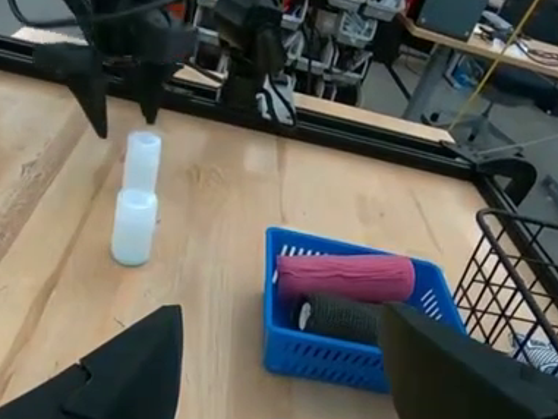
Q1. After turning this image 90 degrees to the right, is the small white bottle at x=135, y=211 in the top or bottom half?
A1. top

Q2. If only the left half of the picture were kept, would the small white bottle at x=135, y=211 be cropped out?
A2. no

